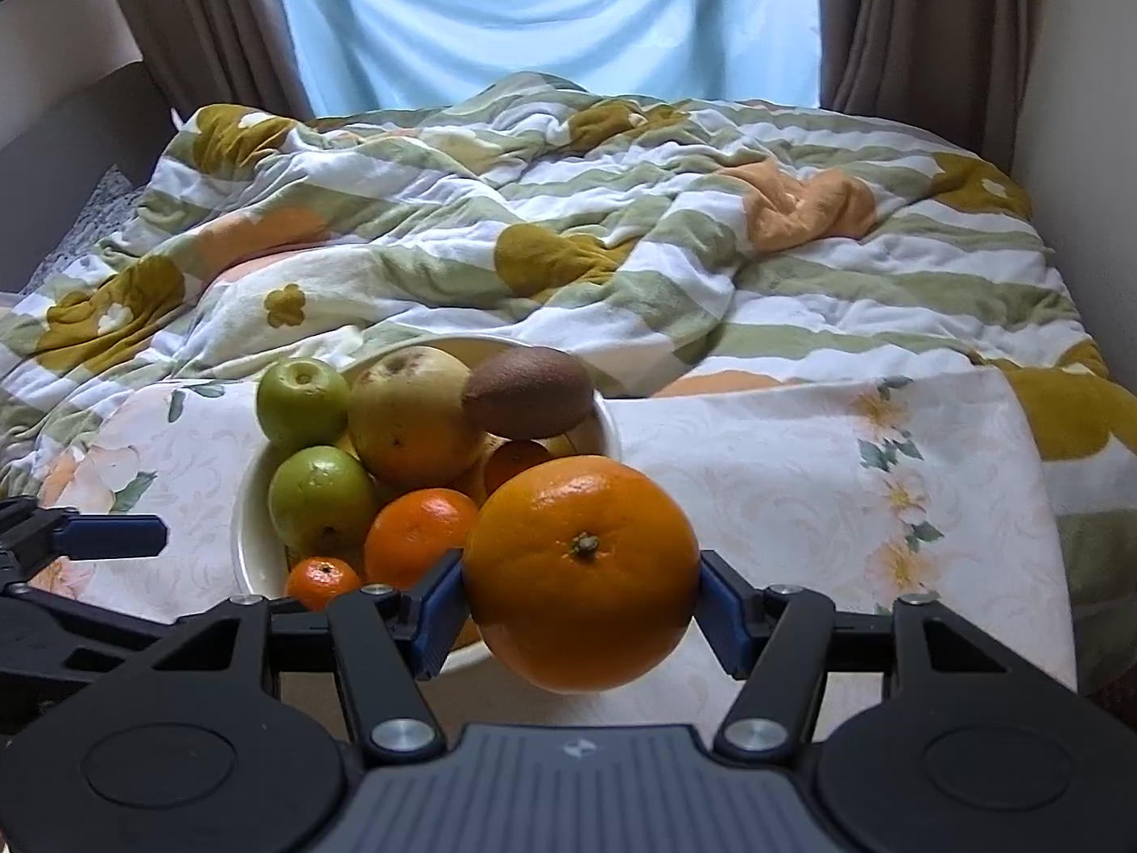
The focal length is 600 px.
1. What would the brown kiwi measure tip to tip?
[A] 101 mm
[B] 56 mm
B
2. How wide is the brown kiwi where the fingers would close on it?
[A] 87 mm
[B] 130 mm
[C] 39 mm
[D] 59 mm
C
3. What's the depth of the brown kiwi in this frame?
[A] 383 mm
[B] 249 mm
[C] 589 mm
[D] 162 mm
B
